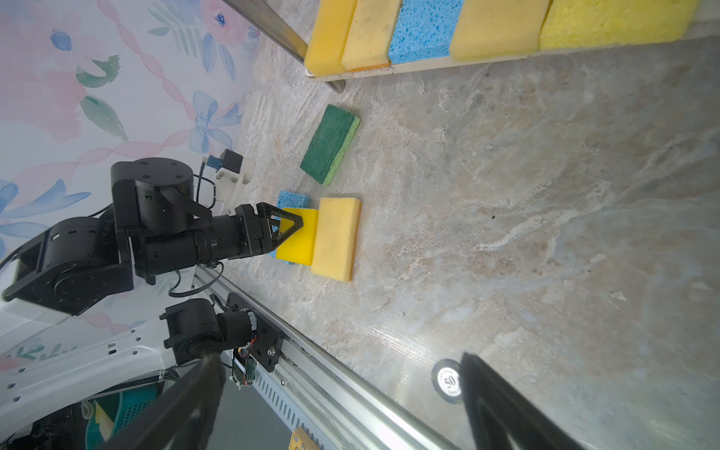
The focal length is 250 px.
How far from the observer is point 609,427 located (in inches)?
7.86

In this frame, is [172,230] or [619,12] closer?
[619,12]

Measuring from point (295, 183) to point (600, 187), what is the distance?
1.383 feet

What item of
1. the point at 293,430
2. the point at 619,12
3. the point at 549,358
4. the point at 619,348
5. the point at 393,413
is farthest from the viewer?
the point at 293,430

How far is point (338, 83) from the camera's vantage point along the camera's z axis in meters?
0.44

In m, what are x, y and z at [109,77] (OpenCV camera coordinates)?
(-0.469, -0.283, 0.513)

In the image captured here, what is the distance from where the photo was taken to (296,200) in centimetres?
46.2

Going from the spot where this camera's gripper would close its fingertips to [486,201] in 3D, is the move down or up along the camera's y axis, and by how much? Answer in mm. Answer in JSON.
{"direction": "up", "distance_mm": 75}

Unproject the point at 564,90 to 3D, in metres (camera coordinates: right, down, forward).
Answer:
(0.221, -0.124, 0.248)

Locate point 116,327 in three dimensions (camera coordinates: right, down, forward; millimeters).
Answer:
(-539, 231, 607)

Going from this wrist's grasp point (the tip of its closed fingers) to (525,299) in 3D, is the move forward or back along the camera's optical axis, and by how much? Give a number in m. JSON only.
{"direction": "forward", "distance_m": 0.149}

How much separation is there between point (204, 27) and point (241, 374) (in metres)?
0.76

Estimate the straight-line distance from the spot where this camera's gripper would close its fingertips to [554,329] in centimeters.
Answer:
24.0

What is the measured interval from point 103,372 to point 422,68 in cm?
54.6

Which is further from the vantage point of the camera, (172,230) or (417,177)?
(417,177)

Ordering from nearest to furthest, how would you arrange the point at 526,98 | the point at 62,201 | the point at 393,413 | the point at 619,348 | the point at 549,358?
the point at 619,348 → the point at 549,358 → the point at 526,98 → the point at 393,413 → the point at 62,201

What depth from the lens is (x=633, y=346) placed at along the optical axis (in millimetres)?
198

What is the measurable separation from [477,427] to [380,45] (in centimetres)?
33.4

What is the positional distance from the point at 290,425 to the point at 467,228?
392 millimetres

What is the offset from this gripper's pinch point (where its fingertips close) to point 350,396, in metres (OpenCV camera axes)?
(0.015, 0.172, 0.254)

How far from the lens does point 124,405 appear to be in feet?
2.37

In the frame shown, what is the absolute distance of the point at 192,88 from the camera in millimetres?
627

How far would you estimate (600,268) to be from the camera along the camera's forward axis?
21.5 cm

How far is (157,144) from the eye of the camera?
592 millimetres

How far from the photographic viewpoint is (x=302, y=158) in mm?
493

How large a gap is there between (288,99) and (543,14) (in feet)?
1.50

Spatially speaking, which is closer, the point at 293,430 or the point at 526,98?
the point at 526,98
